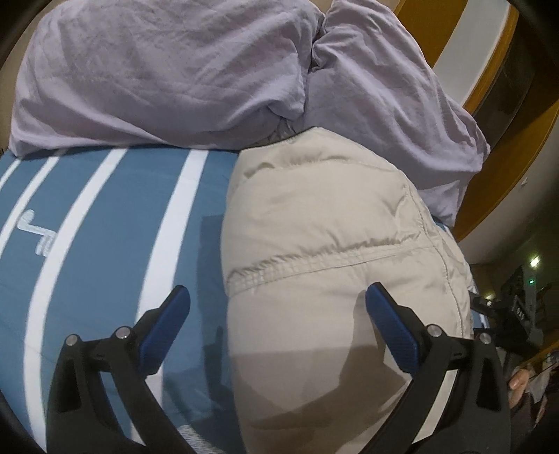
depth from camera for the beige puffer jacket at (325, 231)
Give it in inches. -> ~4.8 inches
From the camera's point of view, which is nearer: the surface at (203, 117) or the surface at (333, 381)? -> The surface at (333, 381)
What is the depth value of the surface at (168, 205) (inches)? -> ~8.9 inches
